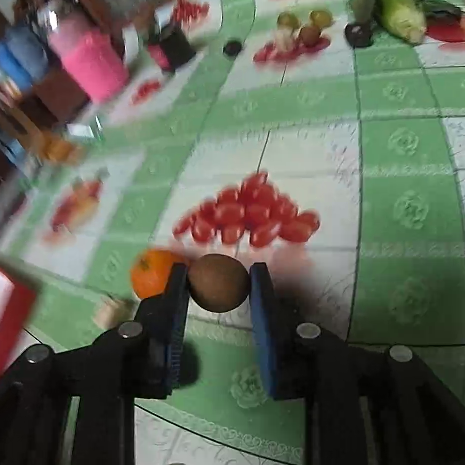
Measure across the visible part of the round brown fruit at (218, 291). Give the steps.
Physical size ≈ 2.3 cm
Edge pixels: (218, 253), (218, 312)
Apparent size = 312 - 253 = 59 px
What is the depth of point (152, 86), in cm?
40.3
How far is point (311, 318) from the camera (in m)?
0.131
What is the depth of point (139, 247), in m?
0.214
